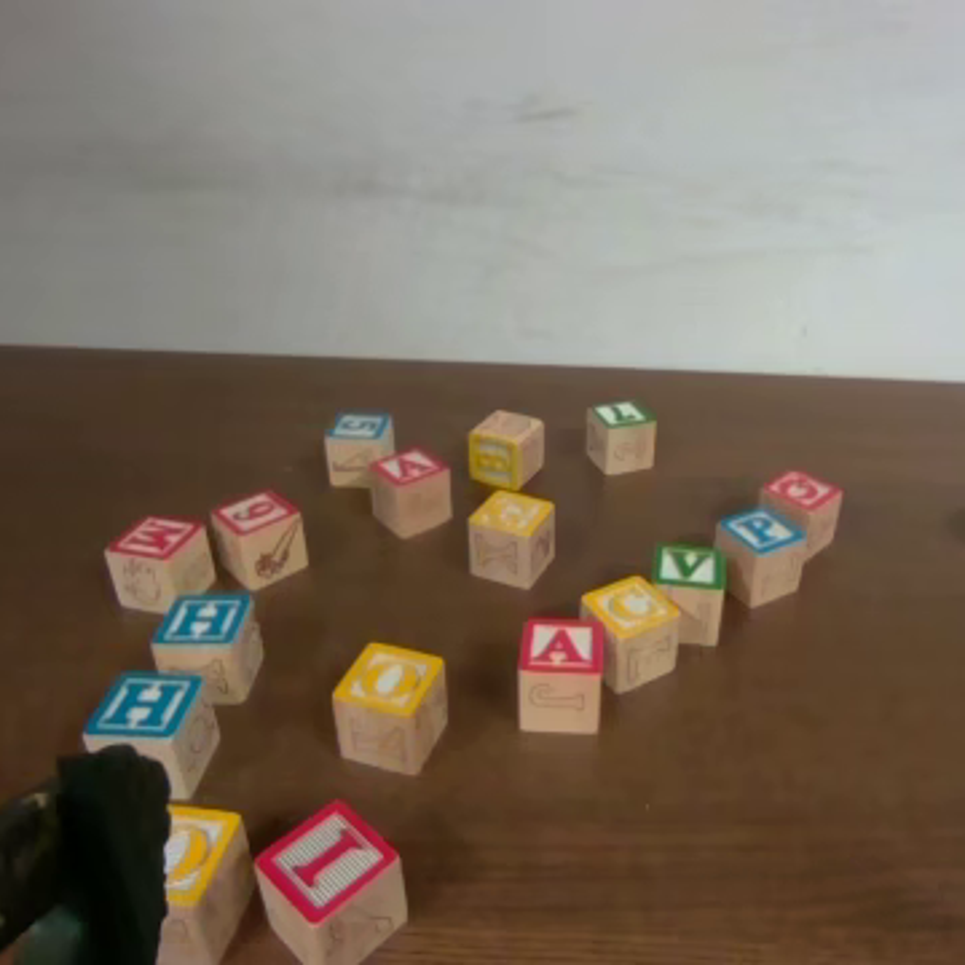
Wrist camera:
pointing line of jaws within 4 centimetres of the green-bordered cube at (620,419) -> Nope
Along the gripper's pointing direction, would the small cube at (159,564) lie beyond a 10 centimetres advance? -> Yep
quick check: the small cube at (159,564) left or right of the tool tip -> Left, I think.
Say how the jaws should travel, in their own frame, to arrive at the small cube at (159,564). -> Measured from the fingertips in gripper coordinates, the small cube at (159,564) lies 18.1 centimetres left, 11.7 centimetres down and 23.7 centimetres forward.
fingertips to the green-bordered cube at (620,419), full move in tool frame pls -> You'd move 1.4 centimetres right, 11.0 centimetres down and 38.1 centimetres forward.
